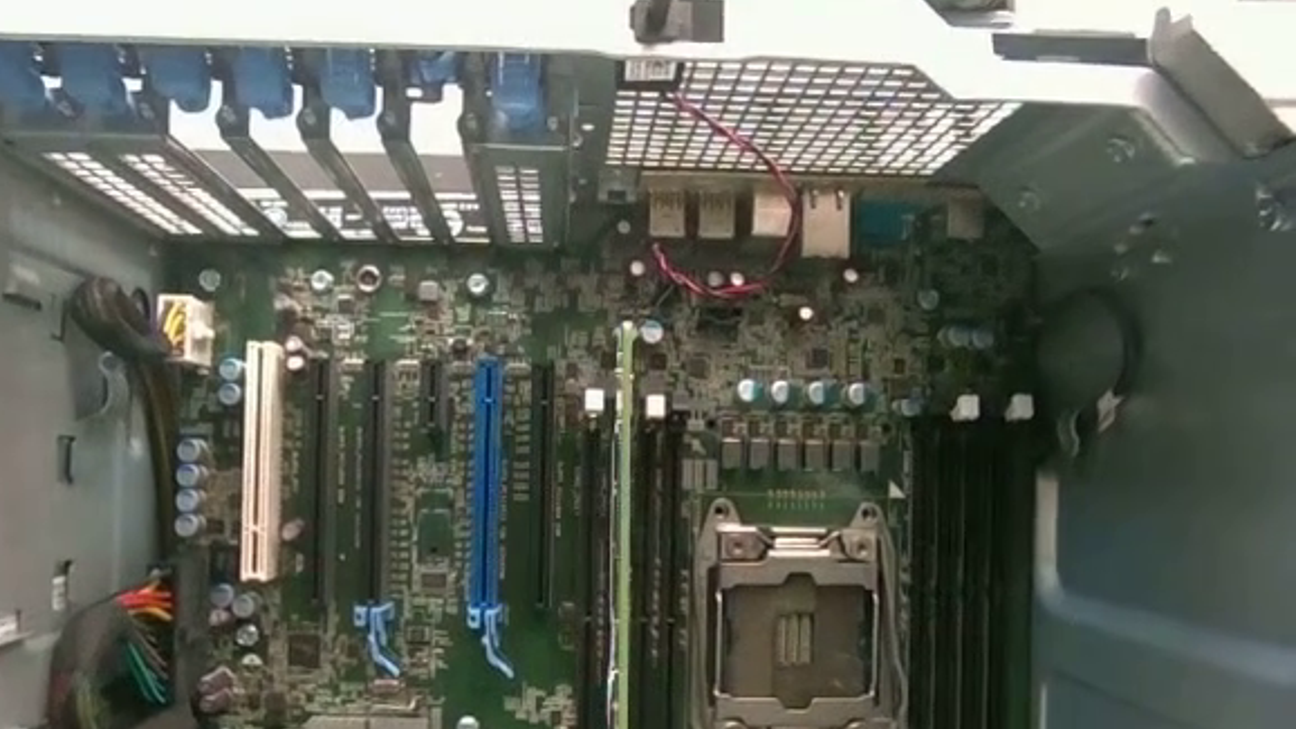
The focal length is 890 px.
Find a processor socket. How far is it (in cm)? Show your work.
Position in the image: (794, 638)
Edge pixels: (694, 636), (898, 639)
Apparent span = √((898 - 694)² + (639 - 636)²) = 204 px
Physical span ≈ 7.7 cm
Distance from the camera = focal length × physical span / apparent span = 890 × 7.7 / 204 = 33.6 cm
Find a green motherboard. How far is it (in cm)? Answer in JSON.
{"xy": [516, 434], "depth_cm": 33.2}
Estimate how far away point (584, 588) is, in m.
0.330
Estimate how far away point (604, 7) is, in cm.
18.3
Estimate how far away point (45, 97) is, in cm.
21.9
